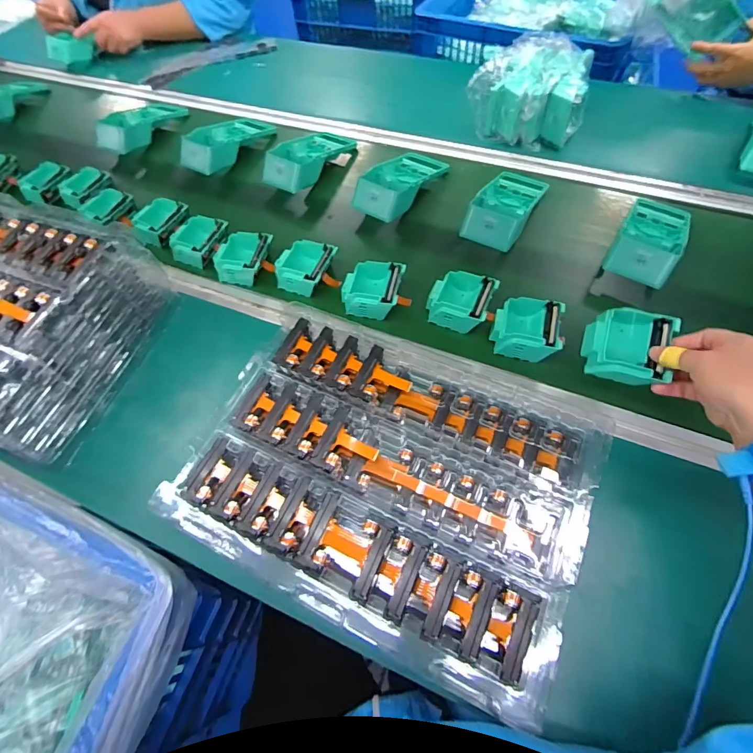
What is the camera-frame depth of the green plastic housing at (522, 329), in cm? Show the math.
Opposite edges: (489, 340), (563, 340)
True span across the line of sight: about 9.6 cm
Span in the image = 563 - 489 = 74 px
Focal length: about 400 px
Distance = focal length * true span / span in the image = 400 * 9.6 / 74 = 51.9 cm
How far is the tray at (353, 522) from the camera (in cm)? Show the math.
Opposite edges: (154, 490), (555, 671)
True span across the line of sight: about 44.0 cm
Span in the image = sqrt((555 - 154)^2 + (671 - 490)^2) = 440 px
Distance = focal length * true span / span in the image = 400 * 44.0 / 440 = 40.0 cm
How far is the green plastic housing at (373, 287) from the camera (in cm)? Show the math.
Opposite edges: (340, 288), (398, 288)
True span across the line of sight: about 8.2 cm
Span in the image = 398 - 340 = 58 px
Distance = focal length * true span / span in the image = 400 * 8.2 / 58 = 56.6 cm
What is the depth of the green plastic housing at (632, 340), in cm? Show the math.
Opposite edges: (583, 335), (678, 334)
True span across the line of sight: about 10.8 cm
Span in the image = sqrt((678 - 583)^2 + (335 - 334)^2) = 95 px
Distance = focal length * true span / span in the image = 400 * 10.8 / 95 = 45.5 cm
